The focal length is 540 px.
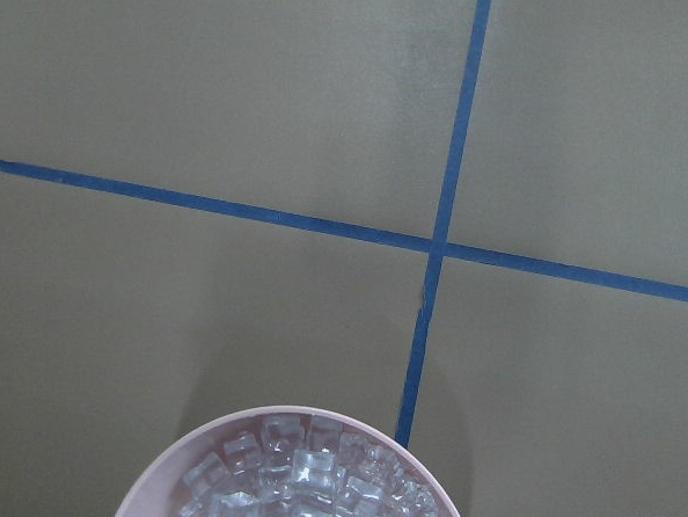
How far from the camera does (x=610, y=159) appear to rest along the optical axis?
0.382 meters

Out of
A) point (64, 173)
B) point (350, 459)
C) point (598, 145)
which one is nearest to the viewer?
point (350, 459)

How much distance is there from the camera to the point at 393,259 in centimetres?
38.5

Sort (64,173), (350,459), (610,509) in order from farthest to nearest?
(64,173), (610,509), (350,459)

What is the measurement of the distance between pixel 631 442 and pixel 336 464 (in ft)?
0.669

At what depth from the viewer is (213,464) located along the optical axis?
0.328 metres

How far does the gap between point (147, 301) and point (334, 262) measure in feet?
0.460

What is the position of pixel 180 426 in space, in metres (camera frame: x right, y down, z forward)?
(-0.116, 0.119, 0.382)

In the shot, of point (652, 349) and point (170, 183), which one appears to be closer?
point (652, 349)

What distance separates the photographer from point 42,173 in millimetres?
412

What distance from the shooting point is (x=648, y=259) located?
373mm

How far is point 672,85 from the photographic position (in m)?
0.385

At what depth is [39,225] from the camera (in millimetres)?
407

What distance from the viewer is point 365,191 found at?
15.45 inches

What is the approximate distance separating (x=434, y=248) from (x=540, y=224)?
0.077m

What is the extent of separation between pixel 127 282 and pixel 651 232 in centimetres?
37.8

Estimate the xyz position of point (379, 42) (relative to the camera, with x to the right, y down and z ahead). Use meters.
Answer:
(0.027, -0.164, 0.405)

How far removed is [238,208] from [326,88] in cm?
11.2

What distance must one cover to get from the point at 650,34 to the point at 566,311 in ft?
0.705

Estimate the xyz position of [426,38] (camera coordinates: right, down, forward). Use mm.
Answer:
(63, -166, 403)

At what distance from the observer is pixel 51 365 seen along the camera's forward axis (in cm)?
39.4

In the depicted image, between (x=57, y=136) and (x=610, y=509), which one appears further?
(x=57, y=136)
